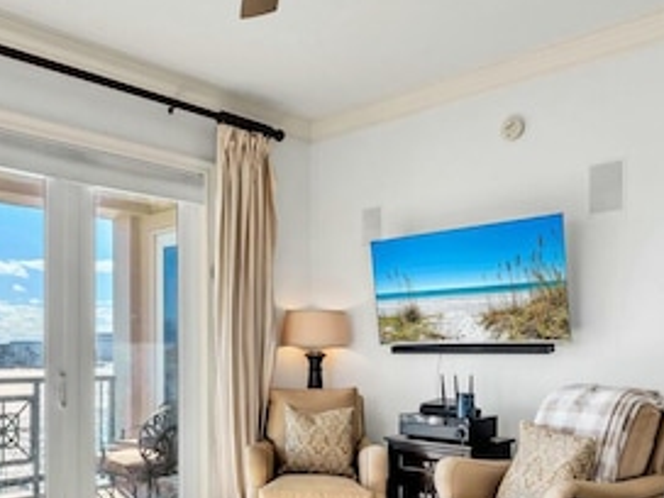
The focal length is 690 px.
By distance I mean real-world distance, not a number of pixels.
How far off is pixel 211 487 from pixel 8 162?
2179mm

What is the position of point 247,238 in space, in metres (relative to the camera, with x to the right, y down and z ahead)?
(-0.54, -0.05, 4.30)

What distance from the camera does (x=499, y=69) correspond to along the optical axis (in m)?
4.18

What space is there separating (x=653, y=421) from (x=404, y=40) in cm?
214

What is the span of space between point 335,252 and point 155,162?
4.61ft

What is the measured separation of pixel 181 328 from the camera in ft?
13.5

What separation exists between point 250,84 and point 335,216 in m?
1.06

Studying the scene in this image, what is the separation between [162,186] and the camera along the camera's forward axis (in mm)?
4032

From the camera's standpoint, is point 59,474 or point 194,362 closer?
point 59,474

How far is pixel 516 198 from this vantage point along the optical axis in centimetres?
409

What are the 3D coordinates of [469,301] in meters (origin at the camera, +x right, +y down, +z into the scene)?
(0.74, 0.32, 4.05)

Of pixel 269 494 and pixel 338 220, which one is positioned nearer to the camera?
pixel 269 494

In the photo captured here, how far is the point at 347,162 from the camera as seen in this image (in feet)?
15.8

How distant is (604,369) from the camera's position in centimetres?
370

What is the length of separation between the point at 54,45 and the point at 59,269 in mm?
1108

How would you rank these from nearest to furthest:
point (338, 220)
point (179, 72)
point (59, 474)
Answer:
point (59, 474)
point (179, 72)
point (338, 220)

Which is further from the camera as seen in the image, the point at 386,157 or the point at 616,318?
the point at 386,157

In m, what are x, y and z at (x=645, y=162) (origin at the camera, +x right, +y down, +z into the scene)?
(1.47, -0.38, 3.73)

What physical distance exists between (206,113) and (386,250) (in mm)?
1353

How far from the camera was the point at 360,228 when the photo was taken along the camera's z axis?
4.68 metres

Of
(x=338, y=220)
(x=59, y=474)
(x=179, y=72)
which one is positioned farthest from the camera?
(x=338, y=220)

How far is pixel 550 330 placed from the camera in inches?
149

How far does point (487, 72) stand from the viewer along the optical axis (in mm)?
4217
